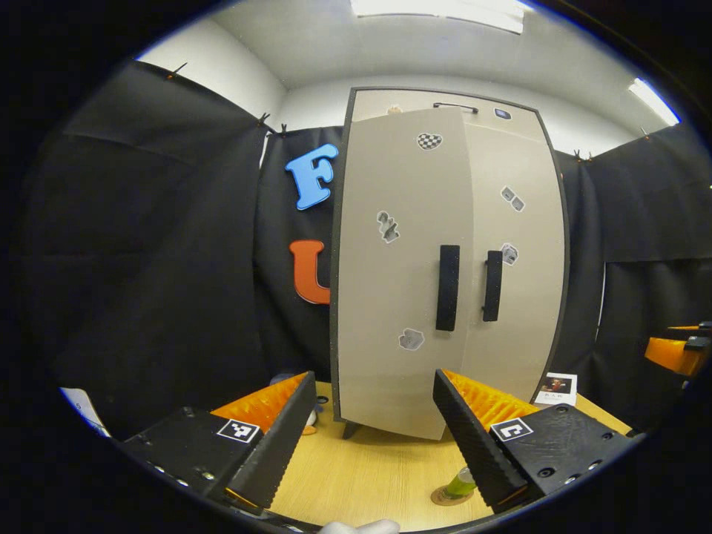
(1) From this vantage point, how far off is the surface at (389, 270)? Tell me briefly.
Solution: Roughly 15.7 inches.
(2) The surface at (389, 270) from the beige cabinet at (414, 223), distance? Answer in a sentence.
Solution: The distance is about 3.9 inches.
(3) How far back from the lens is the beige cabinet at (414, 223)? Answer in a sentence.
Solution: I'd say 14.9 inches.
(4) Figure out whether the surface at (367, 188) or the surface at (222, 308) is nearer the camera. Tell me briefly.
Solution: Closer: the surface at (367, 188)
